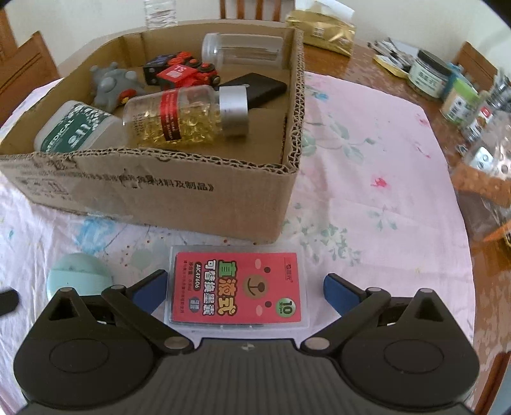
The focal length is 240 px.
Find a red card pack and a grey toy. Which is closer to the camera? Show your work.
Red card pack: pixel (217, 287), depth ≈ 14.2 cm
Grey toy: pixel (114, 85), depth ≈ 18.2 cm
Comparison: 14.2 < 18.2
Closer to the camera: red card pack
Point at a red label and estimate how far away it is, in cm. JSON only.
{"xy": [169, 116], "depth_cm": 14.4}
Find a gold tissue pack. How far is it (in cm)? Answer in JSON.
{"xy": [327, 32], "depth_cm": 30.3}
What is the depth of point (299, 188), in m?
0.182
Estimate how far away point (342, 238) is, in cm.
16.3
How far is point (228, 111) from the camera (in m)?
0.149
